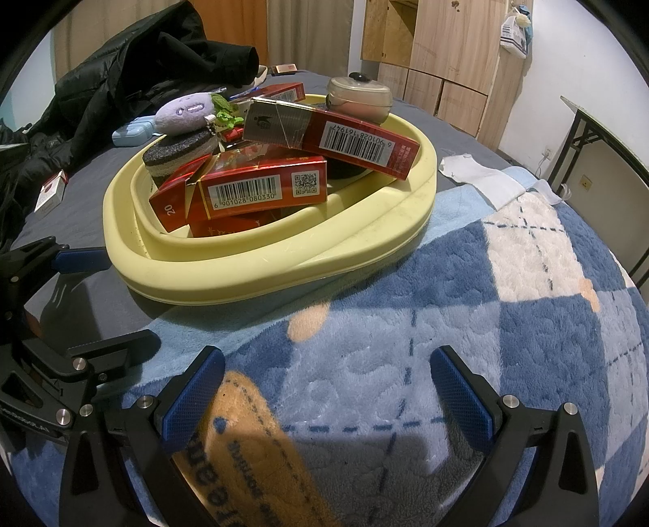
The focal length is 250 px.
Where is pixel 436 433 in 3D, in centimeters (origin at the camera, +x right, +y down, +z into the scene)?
(5.2, 7.1, 9.1)

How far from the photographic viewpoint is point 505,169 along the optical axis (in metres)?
0.216

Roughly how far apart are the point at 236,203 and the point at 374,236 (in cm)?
8.1

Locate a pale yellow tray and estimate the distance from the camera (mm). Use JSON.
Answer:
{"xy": [283, 279], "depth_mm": 115}

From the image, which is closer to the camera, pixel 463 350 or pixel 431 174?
pixel 463 350

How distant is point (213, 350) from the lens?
102 millimetres

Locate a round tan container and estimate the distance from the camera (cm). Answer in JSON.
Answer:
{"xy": [359, 97], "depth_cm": 14.9}

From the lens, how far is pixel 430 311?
130 millimetres

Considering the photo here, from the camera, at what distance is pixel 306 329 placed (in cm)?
12.5

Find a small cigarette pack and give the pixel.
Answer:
(50, 190)

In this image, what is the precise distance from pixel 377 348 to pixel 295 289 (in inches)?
2.09

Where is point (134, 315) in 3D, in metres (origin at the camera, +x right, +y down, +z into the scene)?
(-0.126, 0.023, 0.131)

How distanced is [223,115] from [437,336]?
0.229m

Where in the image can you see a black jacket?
(134,53)

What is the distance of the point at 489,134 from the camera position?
1315mm

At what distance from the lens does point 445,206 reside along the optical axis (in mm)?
176

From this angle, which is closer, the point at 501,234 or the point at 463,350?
the point at 463,350

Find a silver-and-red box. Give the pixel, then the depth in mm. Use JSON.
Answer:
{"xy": [333, 134], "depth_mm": 122}

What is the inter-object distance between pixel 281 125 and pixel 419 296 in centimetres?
12.2

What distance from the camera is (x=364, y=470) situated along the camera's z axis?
85 mm

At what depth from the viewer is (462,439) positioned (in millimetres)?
87

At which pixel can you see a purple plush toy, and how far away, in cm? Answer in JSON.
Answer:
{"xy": [182, 111], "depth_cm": 14.3}

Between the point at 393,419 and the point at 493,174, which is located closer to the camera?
the point at 393,419
